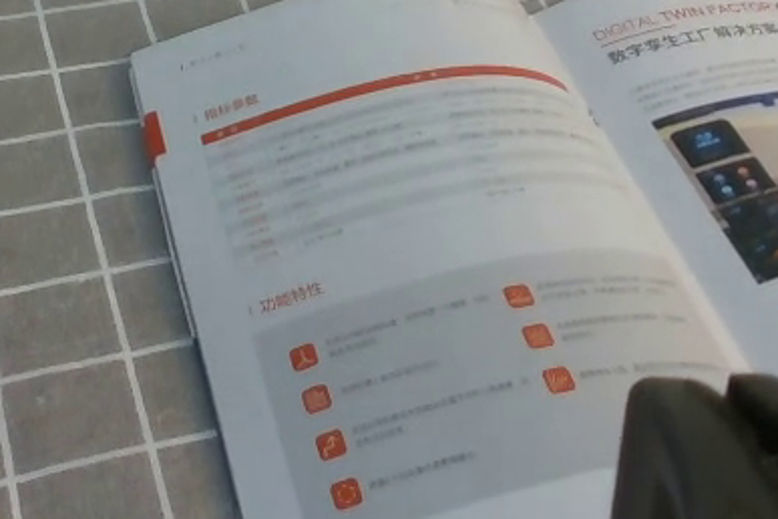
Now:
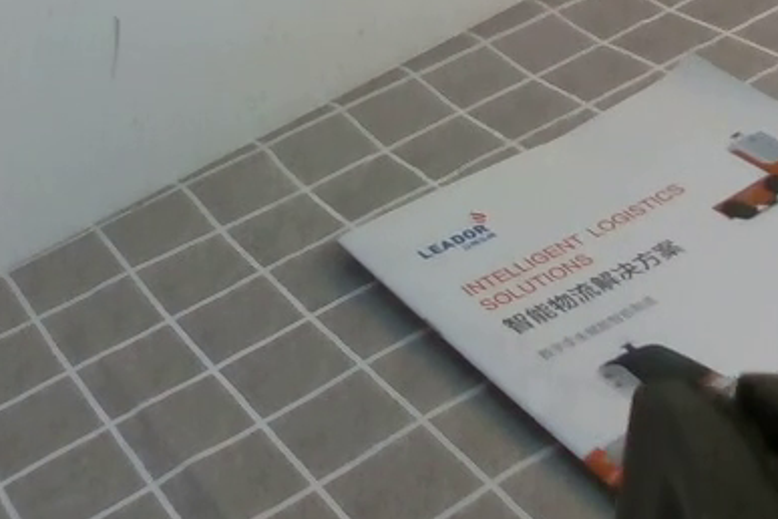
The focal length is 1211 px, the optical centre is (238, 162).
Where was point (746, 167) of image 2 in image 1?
out of view
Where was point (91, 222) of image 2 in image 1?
out of view
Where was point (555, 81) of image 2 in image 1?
out of view
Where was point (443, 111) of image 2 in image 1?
out of view
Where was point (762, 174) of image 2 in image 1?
out of view
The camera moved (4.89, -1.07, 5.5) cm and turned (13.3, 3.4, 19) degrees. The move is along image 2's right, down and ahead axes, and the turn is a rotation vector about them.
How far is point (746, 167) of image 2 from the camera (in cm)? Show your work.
In image 1: out of view, so can't triangulate
Estimated depth ~ 55.2 cm
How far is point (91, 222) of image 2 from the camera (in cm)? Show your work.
In image 1: out of view, so can't triangulate
Estimated depth ~ 60.3 cm
